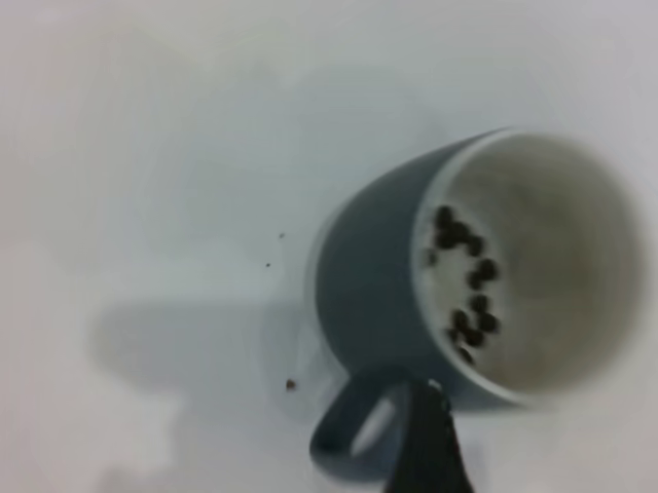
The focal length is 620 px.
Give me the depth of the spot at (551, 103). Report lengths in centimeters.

29.1

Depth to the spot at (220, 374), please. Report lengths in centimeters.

23.8

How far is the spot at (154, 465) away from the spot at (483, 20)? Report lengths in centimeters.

23.6

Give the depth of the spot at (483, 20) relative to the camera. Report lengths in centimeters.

28.8

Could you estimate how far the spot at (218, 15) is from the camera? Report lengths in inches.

10.0

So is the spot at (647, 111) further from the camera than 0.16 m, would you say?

yes

